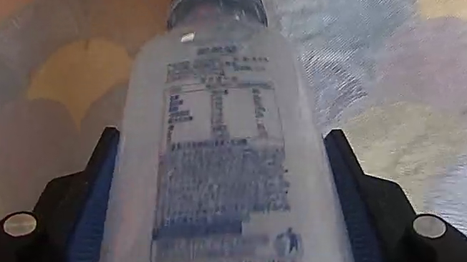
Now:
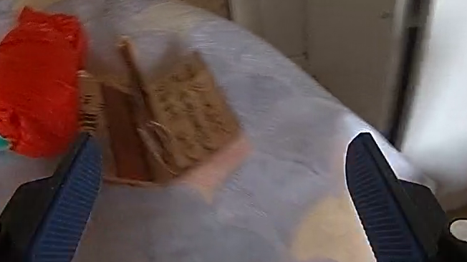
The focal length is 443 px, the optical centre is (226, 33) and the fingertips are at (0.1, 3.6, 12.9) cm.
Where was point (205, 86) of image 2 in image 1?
out of view
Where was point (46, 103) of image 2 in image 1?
out of view
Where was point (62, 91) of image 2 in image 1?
out of view
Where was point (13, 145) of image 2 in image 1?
out of view
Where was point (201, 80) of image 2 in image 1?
out of view
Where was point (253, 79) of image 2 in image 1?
out of view
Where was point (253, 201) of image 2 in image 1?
out of view
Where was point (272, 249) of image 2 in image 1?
[399, 8]
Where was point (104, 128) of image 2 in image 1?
out of view
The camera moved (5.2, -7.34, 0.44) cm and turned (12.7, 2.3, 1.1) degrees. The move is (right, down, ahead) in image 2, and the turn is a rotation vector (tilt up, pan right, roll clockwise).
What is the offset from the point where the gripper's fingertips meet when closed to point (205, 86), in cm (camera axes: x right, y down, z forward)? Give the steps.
Match in image 1: out of view, so can't triangulate
Depth ≈ 25.0 cm
Right of the camera = (x - centre x) × depth / focal length = (205 - 226) × 25.0 / 443 = -1.2 cm
Down from the camera = (y - centre y) × depth / focal length = (86 - 33) × 25.0 / 443 = 3.0 cm
From the fingertips = (right, down, depth) - fingertips = (-1.2, 3.0, 25.0) - (0.1, 3.6, 12.9) = (-1.3, -0.6, 12.1) cm
If I closed now, would that point be between the fingertips? no
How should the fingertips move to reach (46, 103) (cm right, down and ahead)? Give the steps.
Match in image 1: out of view, so can't triangulate
Depth ≈ 21.3 cm
Right of the camera ≈ -9.3 cm
Down from the camera ≈ 3.6 cm
From the fingertips = (right, down, depth) - fingertips = (-9.3, 3.6, 21.3) - (0.1, 3.6, 12.9) = (-9.4, 0.0, 8.4) cm
If I closed now, would that point be between the fingertips? no
